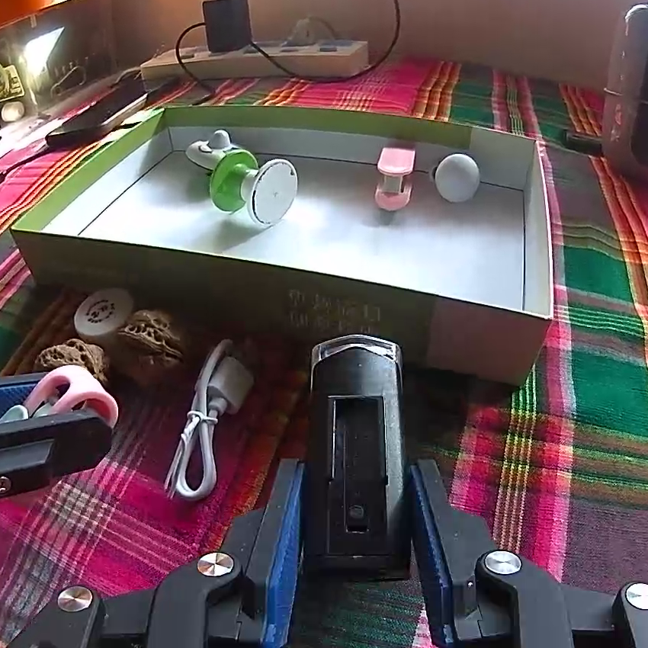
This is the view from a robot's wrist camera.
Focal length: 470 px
Could you tell me the width of the black light? 2.5 cm.
how far away is the black light from the camera in this shot 11.1 cm.
